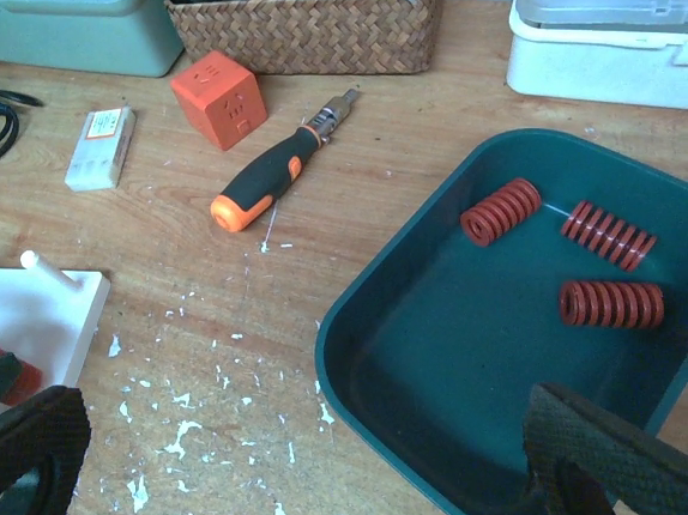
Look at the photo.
**Question:** How much space is there between your fingertips and the wicker basket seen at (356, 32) in cm?
**Answer:** 40.4 centimeters

**Question:** Left or right: which way must the jaws travel to line up with the orange-handled screwdriver?
**Answer:** left

**Question:** lateral delta fingertips to the teal tray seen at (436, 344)
In cm, please.
**Answer:** right by 8.9 centimeters

**Question:** How far are you from the orange cube? Measure from the fingertips. In cm, please.
**Answer:** 36.7 centimeters

**Question:** How far is the red spring seen at (617, 241) from where the fingertips are in cm?
**Answer:** 30.5 centimeters

**Question:** What advance is still needed to bring the fingertips level with the orange-handled screwdriver in cm?
**Answer:** 30.3 centimeters

**Question:** How much farther forward along the gripper's pointing direction is the teal tray than the fingertips in cm?
**Answer:** 18.6 centimeters

